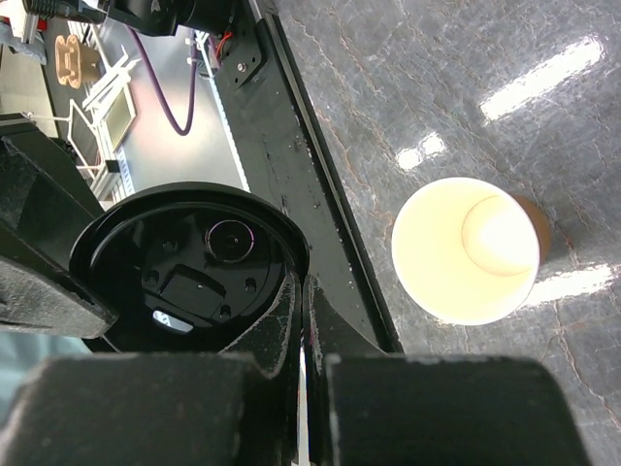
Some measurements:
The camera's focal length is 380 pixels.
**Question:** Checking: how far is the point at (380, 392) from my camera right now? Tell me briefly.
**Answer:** From the viewpoint of this photo, the point at (380, 392) is 3.3 cm away.

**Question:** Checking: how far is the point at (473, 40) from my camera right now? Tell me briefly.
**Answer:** From the viewpoint of this photo, the point at (473, 40) is 29.0 cm away.

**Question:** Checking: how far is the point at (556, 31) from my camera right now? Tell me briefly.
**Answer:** From the viewpoint of this photo, the point at (556, 31) is 25.4 cm away.

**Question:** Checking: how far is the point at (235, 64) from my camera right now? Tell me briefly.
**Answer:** From the viewpoint of this photo, the point at (235, 64) is 48.3 cm away.

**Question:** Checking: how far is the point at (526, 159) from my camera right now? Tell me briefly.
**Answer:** From the viewpoint of this photo, the point at (526, 159) is 27.5 cm away.

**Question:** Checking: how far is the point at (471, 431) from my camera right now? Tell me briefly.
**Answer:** From the viewpoint of this photo, the point at (471, 431) is 3.0 cm away.

